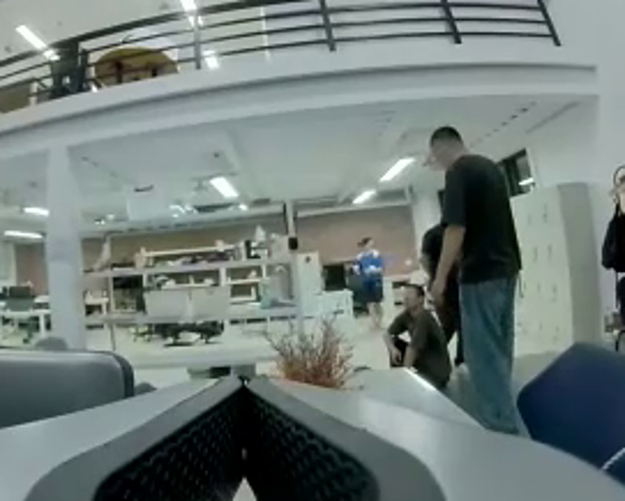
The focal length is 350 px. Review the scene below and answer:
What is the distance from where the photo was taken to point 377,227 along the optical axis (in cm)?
607.4

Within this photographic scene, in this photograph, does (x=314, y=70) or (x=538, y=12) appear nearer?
(x=314, y=70)

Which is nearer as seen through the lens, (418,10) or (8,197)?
(418,10)

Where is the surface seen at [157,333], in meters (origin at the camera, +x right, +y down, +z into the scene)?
(-2.452, 1.398, 5.267)

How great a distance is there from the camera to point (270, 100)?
2.708 m

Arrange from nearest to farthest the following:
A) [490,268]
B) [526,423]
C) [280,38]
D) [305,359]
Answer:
1. [305,359]
2. [526,423]
3. [490,268]
4. [280,38]

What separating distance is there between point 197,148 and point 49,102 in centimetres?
172.1

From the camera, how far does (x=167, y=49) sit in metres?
2.850

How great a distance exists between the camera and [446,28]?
3.086 meters

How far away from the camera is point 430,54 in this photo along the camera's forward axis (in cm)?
275.6

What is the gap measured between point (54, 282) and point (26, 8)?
16.172 feet

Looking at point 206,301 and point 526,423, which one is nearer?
point 526,423

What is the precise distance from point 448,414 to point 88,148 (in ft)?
10.923

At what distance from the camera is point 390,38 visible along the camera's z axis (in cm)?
303.4

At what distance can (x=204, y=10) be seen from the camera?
2830 millimetres

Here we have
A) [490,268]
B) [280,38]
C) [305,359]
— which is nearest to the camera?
[305,359]

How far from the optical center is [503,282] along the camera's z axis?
71.54 inches

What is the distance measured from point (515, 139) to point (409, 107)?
2476 mm

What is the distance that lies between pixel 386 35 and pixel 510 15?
1535mm

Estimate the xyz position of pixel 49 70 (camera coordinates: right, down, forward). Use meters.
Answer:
(-2.867, -1.986, 2.871)

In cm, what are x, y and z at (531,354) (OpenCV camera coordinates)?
(230.2, 109.7, 346.0)

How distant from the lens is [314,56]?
104.82 inches

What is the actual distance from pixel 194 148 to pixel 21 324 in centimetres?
542.4
